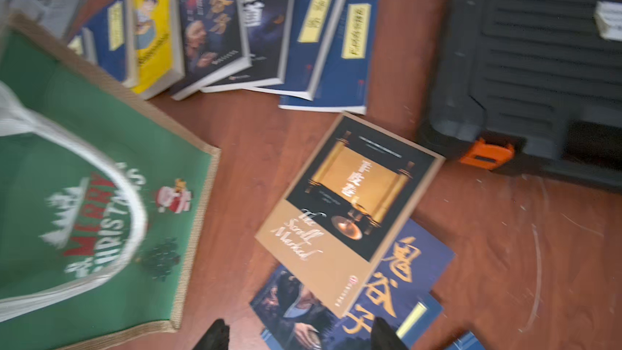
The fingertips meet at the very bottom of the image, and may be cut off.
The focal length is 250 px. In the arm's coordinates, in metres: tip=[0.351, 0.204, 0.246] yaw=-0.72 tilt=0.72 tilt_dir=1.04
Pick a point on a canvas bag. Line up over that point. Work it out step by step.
Canvas bag: at (132, 130)
Going straight down, the gripper lands at: (334, 285)
Offset right in the picture ≈ -0.204 m
Offset up in the picture ≈ 0.149 m
Picture right, in the arm's axes = (cos(yaw), sin(yaw)) = (cos(-0.72), sin(-0.72)) = (0.752, -0.659)
Picture up, in the arm's axes = (-sin(yaw), cos(yaw)) = (0.659, 0.752)
Move = offset right * picture right + offset up * picture up = -0.204 * (0.752, -0.659) + 0.149 * (0.659, 0.752) = (-0.055, 0.246) m
Target = tip + move = (0.351, 0.204) + (-0.055, 0.246) = (0.296, 0.450) m
Length of the move = sqrt((-0.055)^2 + 0.246^2) = 0.252 m
Lined up to begin with (within 0.02 m)? 0.252 >= 0.02, so no
